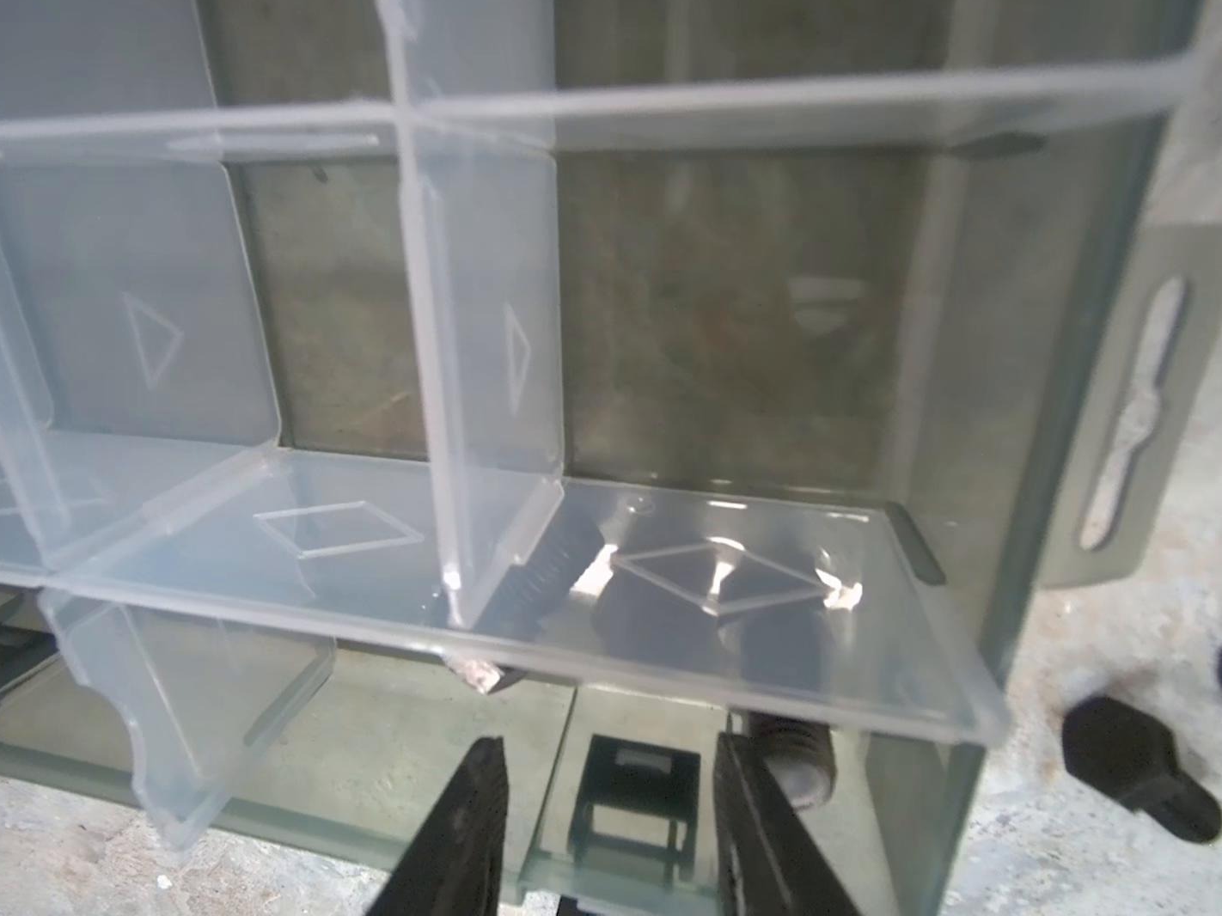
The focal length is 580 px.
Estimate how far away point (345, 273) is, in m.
0.132
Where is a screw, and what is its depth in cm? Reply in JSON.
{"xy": [1134, 764], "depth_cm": 12.4}
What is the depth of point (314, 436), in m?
0.151
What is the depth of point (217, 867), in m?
0.233
